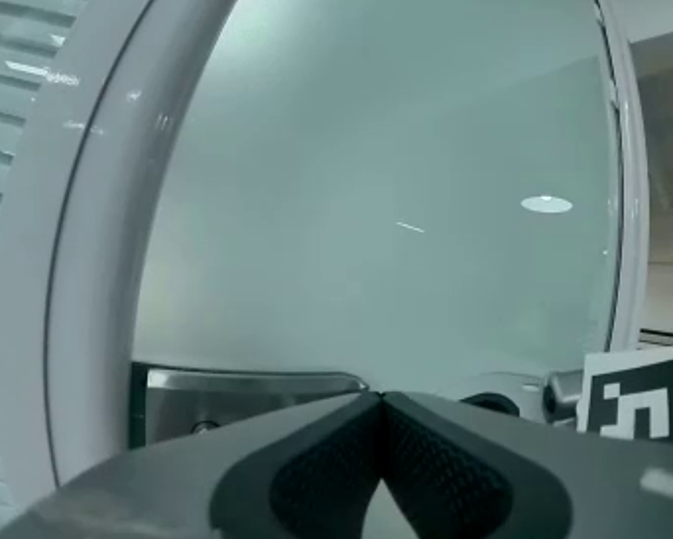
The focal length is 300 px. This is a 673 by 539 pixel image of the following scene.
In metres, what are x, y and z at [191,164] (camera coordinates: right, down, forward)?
(-0.091, -0.064, 0.170)

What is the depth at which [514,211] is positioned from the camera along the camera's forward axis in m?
0.330

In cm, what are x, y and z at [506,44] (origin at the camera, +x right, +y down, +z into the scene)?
(23.7, -31.6, 30.8)

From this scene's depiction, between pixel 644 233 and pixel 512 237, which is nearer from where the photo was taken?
pixel 512 237

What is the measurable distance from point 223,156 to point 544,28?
23.90 inches

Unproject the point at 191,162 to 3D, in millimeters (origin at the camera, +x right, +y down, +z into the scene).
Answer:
(-91, -65, 170)

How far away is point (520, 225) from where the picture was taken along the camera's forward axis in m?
0.339

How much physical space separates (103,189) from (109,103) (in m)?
0.040

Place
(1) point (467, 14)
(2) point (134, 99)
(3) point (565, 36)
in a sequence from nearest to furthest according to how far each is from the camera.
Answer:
(2) point (134, 99), (1) point (467, 14), (3) point (565, 36)

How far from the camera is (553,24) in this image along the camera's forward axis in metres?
0.382

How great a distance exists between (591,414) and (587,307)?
49.9cm

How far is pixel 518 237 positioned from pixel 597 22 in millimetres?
895

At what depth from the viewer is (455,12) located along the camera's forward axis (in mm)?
260

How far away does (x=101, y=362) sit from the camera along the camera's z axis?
0.128m

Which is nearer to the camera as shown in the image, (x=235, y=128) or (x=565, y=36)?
(x=235, y=128)

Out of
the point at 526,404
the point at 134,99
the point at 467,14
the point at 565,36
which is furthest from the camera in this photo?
the point at 565,36

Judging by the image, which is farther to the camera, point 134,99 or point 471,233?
point 471,233

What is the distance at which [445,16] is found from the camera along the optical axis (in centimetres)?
25.3

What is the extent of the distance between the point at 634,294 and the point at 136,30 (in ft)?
3.145

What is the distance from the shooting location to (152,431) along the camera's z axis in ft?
0.562

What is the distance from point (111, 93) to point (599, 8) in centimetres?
126.4

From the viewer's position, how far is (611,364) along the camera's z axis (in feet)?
0.412

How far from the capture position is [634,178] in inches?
20.77
